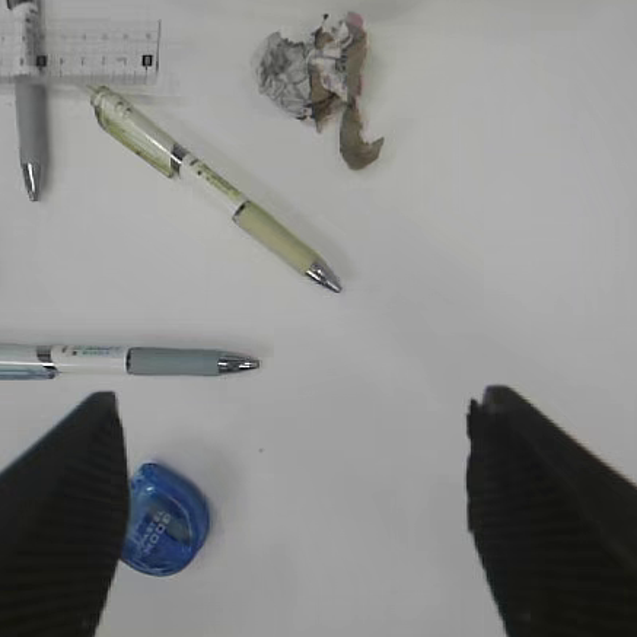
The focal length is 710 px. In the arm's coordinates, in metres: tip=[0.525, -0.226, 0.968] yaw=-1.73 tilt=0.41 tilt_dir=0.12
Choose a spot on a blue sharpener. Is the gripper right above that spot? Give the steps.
Blue sharpener: at (165, 518)
Going straight down, the gripper lands at: (336, 307)
Error right in the image ≈ -0.068 m
Error up in the image ≈ -0.084 m
Image right, in the arm's axes = (cos(yaw), sin(yaw)) = (cos(-1.73), sin(-1.73)) = (-0.159, -0.987)
Image up, in the arm's axes = (-sin(yaw), cos(yaw)) = (0.987, -0.159)
Move = error right · image right + error up · image up = -0.068 · (-0.159, -0.987) + (-0.084) · (0.987, -0.159) = (-0.072, 0.080) m
New position = tip + move = (0.525, -0.226) + (-0.072, 0.080) = (0.453, -0.146) m
Distance to move = √((-0.072)² + 0.080²) = 0.108 m
Lined up (within 0.02 m)? 0.108 ≥ 0.02, so no
